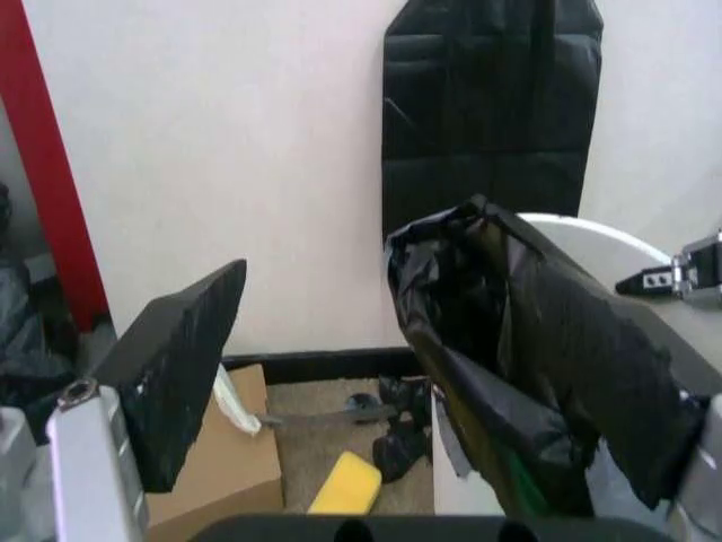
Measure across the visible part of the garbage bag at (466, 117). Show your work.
Real size ≈ 30.9 cm
Endpoints: (382, 117), (593, 117)
Size in the image = 593 − 382 = 211 px
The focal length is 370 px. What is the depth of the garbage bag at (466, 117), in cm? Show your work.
Depth = focal length × real size ÷ size in the image = 370 × 30.9 ÷ 211 = 54.2 cm
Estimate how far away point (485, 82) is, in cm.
50.0
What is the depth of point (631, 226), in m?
0.63
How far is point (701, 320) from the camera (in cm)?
31.5
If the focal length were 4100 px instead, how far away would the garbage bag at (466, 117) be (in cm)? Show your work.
Depth = focal length × real size ÷ size in the image = 4100 × 30.9 ÷ 211 = 600.4 cm
